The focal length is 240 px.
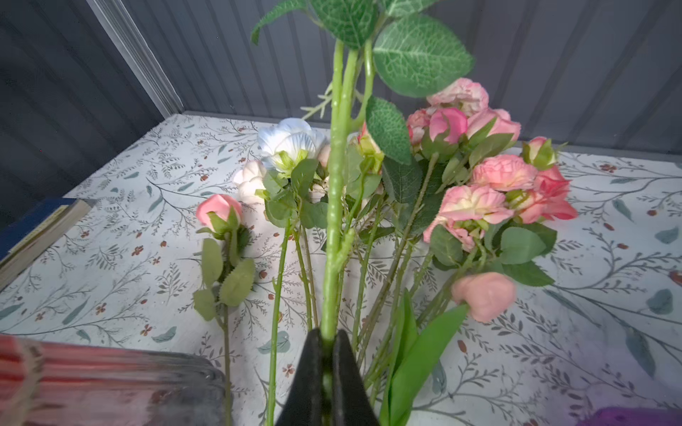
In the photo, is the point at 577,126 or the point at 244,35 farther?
the point at 244,35

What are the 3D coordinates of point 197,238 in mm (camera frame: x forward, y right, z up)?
(350, -192, -43)

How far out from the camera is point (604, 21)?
0.27 metres

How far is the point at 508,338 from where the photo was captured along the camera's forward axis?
0.21 m

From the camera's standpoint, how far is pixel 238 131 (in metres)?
0.53

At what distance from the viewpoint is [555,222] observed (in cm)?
27.5

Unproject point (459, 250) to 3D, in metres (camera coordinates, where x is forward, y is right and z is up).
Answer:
(0.235, 0.128, -0.040)

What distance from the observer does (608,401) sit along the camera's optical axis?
18.1 centimetres

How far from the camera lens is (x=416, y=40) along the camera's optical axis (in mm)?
92

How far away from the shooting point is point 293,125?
293 mm

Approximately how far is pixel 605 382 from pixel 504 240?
4.60 inches

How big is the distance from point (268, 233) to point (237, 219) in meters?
0.05

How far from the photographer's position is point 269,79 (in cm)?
51.2

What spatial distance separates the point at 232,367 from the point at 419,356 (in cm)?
17.7

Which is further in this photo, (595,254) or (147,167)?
(147,167)

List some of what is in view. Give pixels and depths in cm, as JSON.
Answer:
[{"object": "thick green stem", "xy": [336, 192], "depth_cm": 8.6}]

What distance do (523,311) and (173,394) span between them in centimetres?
29.6

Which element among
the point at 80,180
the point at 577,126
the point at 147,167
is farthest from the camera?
the point at 80,180
